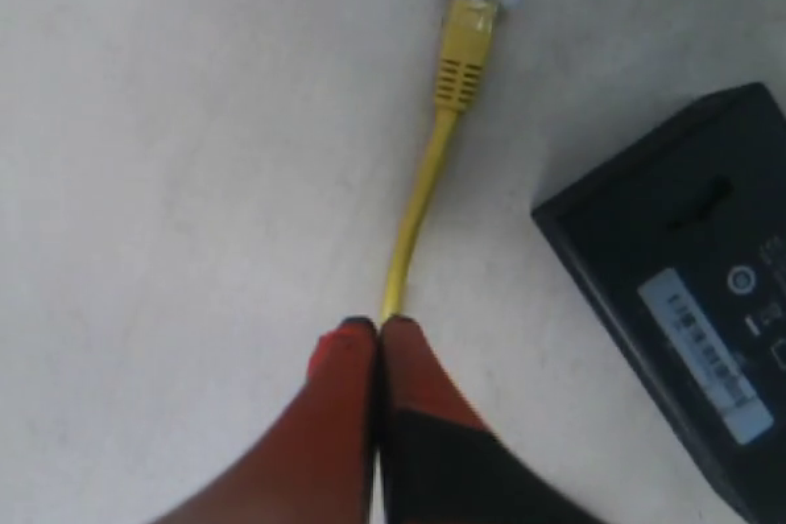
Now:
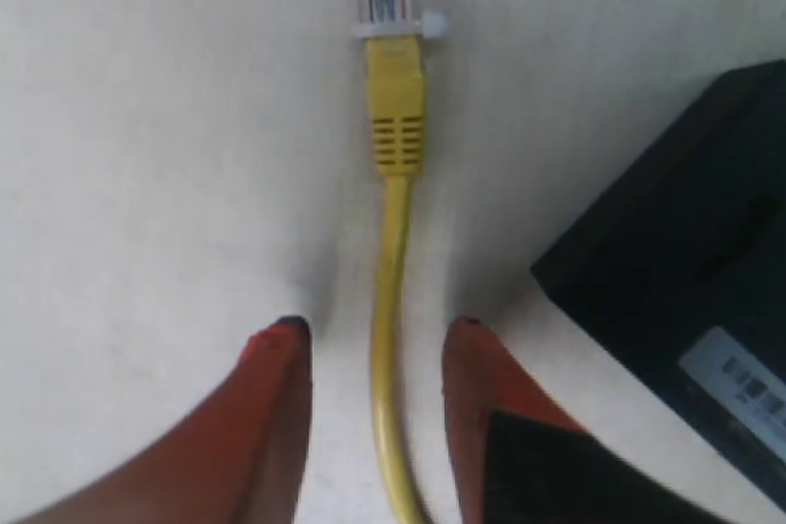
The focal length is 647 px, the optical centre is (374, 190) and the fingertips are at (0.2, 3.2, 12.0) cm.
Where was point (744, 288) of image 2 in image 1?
[695, 244]
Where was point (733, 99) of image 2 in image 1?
[718, 104]
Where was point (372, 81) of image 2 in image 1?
[451, 27]
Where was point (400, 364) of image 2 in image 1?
[411, 270]
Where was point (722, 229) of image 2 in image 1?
[689, 197]
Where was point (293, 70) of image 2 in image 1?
[385, 7]
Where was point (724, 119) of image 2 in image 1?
[709, 116]
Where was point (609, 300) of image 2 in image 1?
[596, 233]
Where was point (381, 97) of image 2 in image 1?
[455, 42]
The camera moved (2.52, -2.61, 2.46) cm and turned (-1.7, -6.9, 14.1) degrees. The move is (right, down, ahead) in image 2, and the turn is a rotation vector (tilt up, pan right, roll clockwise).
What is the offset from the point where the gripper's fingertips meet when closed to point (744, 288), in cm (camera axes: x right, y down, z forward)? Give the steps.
Match in image 1: (695, 244)
Lens distortion: small
Corrected for the turn = (695, 244) rotated by (1.7, 6.9, -14.1) degrees = (799, 133)
Shift in y = 133 - 288 = -155 px
Pixels from centre = 133 - 190 = -57 px
Depth = (focal length · move down - pixels from centre · move ahead) / shift = (647 · (-2.61) - (-57) · 2.46) / (-155) = (-1688.67 - (-140.22)) / (-155) = -1548.45 / (-155) = 10.0 cm
Right of the camera = (x - centre x) · depth / focal length = (744 - 374) · 10.0 / 647 = 5.7 cm
Down from the camera = (y - centre y) · depth / focal length = (288 - 190) · 10.0 / 647 = 1.5 cm
Offset = (right, down, depth) - fingertips = (5.7, 1.5, 10.0) - (0.2, 3.2, 12.0) = (5.5, -1.7, -2.0) cm
Would closing now pinch that exact spot? no
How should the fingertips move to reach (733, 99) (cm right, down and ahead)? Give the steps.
Match in image 1: (718, 104)
Lens distortion: small
Corrected for the turn = (718, 104) rotated by (1.7, 6.9, -14.1) degrees = (790, -21)
Shift in y = -21 - 99 = -120 px
Pixels from centre = -21 - 190 = -211 px
Depth = (focal length · move down - pixels from centre · move ahead) / shift = (647 · (-2.61) - (-211) · 2.46) / (-120) = (-1688.67 - (-519.06)) / (-120) = -1169.61 / (-120) = 9.7 cm
Right of the camera = (x - centre x) · depth / focal length = (733 - 374) · 9.7 / 647 = 5.4 cm
Down from the camera = (y - centre y) · depth / focal length = (99 - 190) · 9.7 / 647 = -1.4 cm
Offset = (right, down, depth) - fingertips = (5.4, -1.4, 9.7) - (0.2, 3.2, 12.0) = (5.2, -4.6, -2.3) cm
Would closing now pinch that exact spot? no
